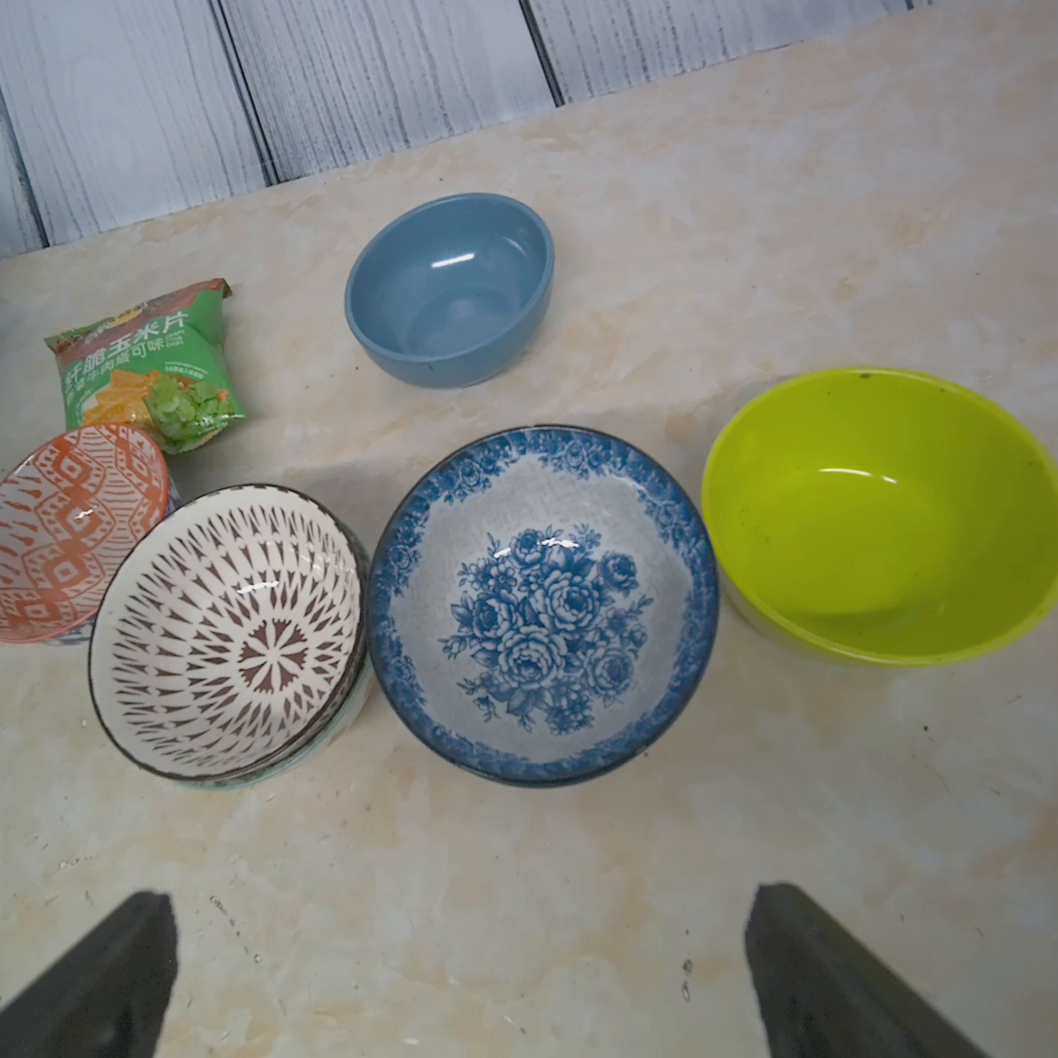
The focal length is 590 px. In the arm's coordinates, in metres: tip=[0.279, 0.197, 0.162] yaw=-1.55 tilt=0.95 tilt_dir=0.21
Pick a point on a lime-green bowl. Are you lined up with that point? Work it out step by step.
Lime-green bowl: pixel (886, 501)
Spot straight below the gripper: (554, 882)
Gap right in the picture ≈ 0.145 m
Gap up in the picture ≈ 0.131 m
Picture right, in the arm's axes = (cos(yaw), sin(yaw)) = (cos(-1.55), sin(-1.55)) = (0.021, -1.000)
Picture up, in the arm's axes = (-sin(yaw), cos(yaw)) = (1.000, 0.021)
Move = gap right × picture right + gap up × picture up = 0.145 × (0.021, -1.000) + 0.131 × (1.000, 0.021) = (0.134, -0.142) m
New position = tip + move = (0.279, 0.197) + (0.134, -0.142) = (0.413, 0.055) m
Length of the move = √(0.134² + (-0.142)²) = 0.195 m
Lined up (within 0.02 m)? 0.195 ≥ 0.02, so no
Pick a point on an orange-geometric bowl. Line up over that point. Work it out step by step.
Orange-geometric bowl: pixel (75, 504)
Spot straight below the gripper: (554, 882)
Gap right in the picture ≈ -0.242 m
Gap up in the picture ≈ 0.166 m
Picture right, in the arm's axes = (cos(yaw), sin(yaw)) = (cos(-1.55), sin(-1.55)) = (0.021, -1.000)
Picture up, in the arm's axes = (-sin(yaw), cos(yaw)) = (1.000, 0.021)
Move = gap right × picture right + gap up × picture up = -0.242 × (0.021, -1.000) + 0.166 × (1.000, 0.021) = (0.161, 0.245) m
New position = tip + move = (0.279, 0.197) + (0.161, 0.245) = (0.440, 0.442) m
Length of the move = √(0.161² + 0.245²) = 0.293 m
Lined up to begin with (within 0.02 m)? 0.293 ≥ 0.02, so no
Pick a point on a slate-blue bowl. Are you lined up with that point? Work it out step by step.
Slate-blue bowl: pixel (445, 299)
Spot straight below the gripper: (554, 882)
Gap right in the picture ≈ -0.044 m
Gap up in the picture ≈ 0.286 m
Picture right, in the arm's axes = (cos(yaw), sin(yaw)) = (cos(-1.55), sin(-1.55)) = (0.021, -1.000)
Picture up, in the arm's axes = (-sin(yaw), cos(yaw)) = (1.000, 0.021)
Move = gap right × picture right + gap up × picture up = -0.044 × (0.021, -1.000) + 0.286 × (1.000, 0.021) = (0.285, 0.050) m
New position = tip + move = (0.279, 0.197) + (0.285, 0.050) = (0.564, 0.247) m
Length of the move = √(0.285² + 0.050²) = 0.289 m
Lined up (within 0.02 m)? 0.289 ≥ 0.02, so no
